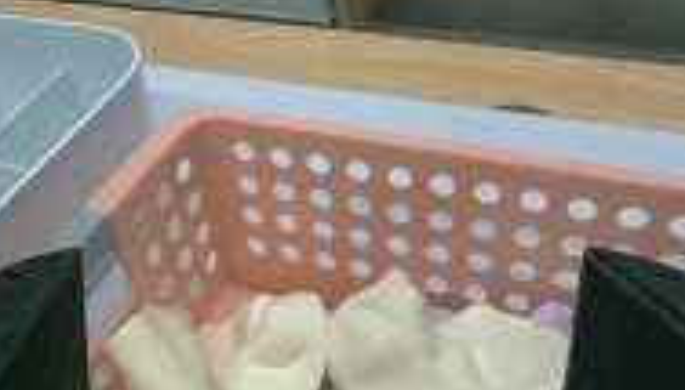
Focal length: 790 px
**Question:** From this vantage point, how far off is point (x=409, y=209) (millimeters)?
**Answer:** Approx. 285 mm.

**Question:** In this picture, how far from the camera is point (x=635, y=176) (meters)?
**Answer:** Approx. 0.250 m.

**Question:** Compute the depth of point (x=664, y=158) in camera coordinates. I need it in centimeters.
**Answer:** Approx. 38.8 cm.

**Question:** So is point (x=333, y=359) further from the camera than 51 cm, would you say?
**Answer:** Nope.

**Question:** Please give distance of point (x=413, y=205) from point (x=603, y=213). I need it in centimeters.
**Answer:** Approx. 6.2 cm.

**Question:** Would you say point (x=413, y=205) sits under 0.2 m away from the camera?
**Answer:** Nope.

